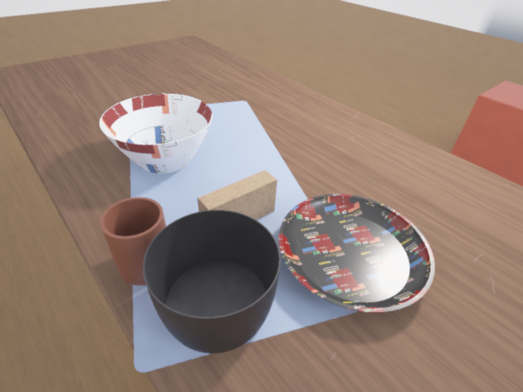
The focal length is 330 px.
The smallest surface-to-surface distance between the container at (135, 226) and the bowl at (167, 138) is 9cm.
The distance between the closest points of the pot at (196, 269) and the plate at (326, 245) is 2cm.
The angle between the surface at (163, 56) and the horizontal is 0 degrees.
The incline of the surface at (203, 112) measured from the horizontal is 67 degrees.
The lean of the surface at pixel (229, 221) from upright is 1 degree.
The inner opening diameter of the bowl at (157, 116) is 14cm.
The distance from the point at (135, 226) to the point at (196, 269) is 8cm.
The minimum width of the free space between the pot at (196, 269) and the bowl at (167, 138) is 13cm.
